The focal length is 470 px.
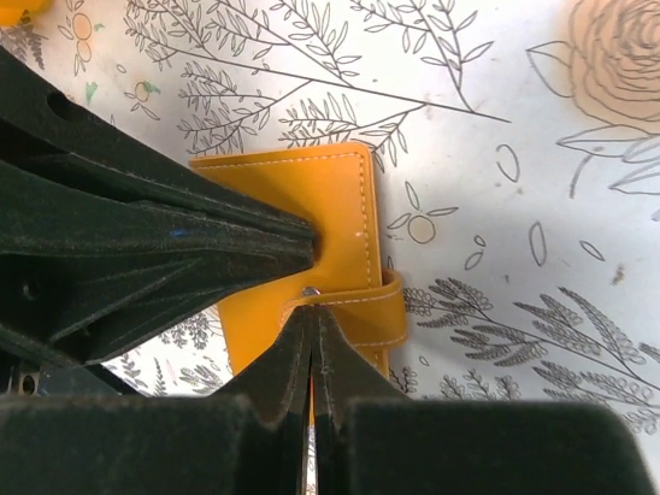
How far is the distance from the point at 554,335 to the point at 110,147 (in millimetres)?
134

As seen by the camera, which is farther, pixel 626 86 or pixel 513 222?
pixel 513 222

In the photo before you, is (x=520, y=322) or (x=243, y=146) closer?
(x=520, y=322)

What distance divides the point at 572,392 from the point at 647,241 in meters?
0.051

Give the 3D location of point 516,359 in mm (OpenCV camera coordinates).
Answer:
(59, 36, 151)

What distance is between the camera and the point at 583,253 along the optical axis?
0.429ft

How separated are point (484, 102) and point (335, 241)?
60mm

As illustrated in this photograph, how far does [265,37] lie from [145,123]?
7.5cm

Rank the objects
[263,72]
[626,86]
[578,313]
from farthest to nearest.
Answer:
1. [263,72]
2. [578,313]
3. [626,86]

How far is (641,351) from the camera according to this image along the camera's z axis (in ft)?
0.430

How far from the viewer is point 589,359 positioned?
13.9cm

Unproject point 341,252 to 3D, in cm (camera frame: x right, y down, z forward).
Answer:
(0.4, 0.2, 15.5)

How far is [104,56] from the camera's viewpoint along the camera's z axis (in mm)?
203

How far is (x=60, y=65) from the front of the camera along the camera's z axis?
0.724ft

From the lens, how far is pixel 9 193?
0.090 m

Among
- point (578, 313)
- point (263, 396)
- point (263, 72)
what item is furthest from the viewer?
point (263, 72)

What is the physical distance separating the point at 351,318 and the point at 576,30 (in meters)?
0.100

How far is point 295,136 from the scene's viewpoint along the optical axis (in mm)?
166

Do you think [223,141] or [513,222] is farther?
[223,141]

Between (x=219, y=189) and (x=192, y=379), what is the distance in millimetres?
150

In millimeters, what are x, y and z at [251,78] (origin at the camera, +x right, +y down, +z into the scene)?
(-28, -60, 168)

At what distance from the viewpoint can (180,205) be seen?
124 millimetres

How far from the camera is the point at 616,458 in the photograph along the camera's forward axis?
0.032 m
